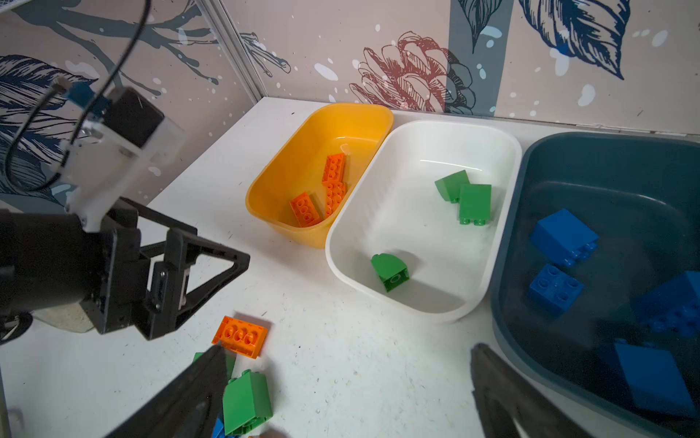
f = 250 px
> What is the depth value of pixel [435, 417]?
21.6 centimeters
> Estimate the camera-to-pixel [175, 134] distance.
18.6 centimeters
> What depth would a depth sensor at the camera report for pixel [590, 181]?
28.2 centimeters
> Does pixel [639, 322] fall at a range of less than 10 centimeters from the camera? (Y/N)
N
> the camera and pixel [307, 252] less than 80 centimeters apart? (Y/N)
Y
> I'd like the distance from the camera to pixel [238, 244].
40.2 centimeters
